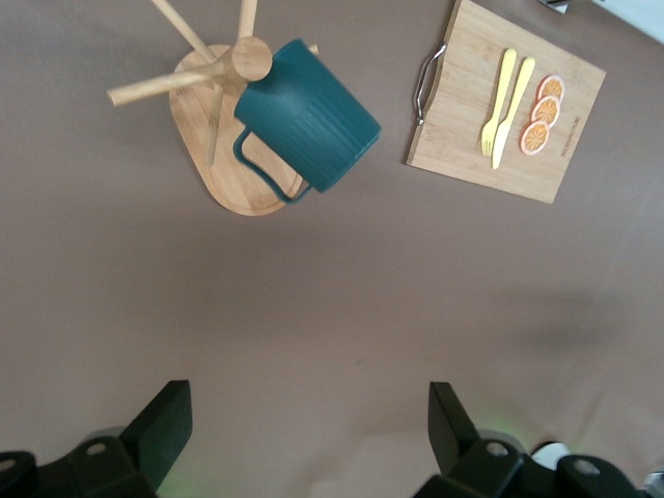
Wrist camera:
> Depth of pixel [399, 60] from the viewer? [cm] Roughly is fine.
57 centimeters, roughly.
> Estimate the camera's range to pixel [564, 22]. [cm] Roughly is fine.
Around 65 centimeters.
> 100 centimeters — is pixel [382, 328] closer than that to the camera?
yes
> Camera-to-pixel [604, 255] range? [cm] Roughly is fine.
That's 89 centimeters.
> From where the camera sits, does pixel [88, 249] lie nearer than pixel [420, 127]?
yes
> Depth reading at pixel [274, 478]? [cm] Roughly is fine.
It's about 76 centimeters away.
